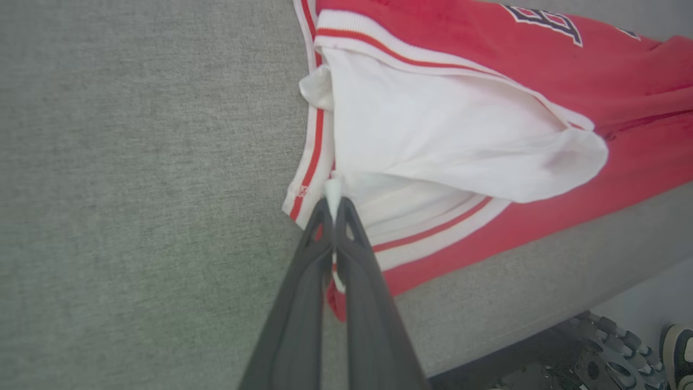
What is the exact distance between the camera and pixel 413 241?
138 millimetres

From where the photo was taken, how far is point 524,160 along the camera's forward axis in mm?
140

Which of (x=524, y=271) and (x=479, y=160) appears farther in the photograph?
(x=524, y=271)

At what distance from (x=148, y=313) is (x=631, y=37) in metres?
0.384

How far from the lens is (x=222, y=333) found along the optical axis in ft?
0.392

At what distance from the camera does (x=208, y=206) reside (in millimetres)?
124

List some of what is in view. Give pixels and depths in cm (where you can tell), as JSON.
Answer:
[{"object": "white sleeve", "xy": [433, 141], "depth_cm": 13.3}, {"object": "shoe", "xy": [677, 346]}]

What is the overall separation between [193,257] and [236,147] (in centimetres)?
5.5

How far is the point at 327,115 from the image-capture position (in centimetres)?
14.0

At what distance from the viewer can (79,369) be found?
0.103 meters

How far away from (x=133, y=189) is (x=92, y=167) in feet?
0.068

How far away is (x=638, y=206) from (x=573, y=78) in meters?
0.117

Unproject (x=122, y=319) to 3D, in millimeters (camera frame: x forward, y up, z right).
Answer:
(110, -58, -97)

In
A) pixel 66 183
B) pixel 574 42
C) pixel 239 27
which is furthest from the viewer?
pixel 574 42

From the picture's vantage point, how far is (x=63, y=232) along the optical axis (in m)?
0.109

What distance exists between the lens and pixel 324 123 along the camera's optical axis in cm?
13.9

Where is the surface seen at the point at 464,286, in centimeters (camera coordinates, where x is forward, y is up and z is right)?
(15.5, -5.9, 7.0)

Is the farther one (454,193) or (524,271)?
(524,271)
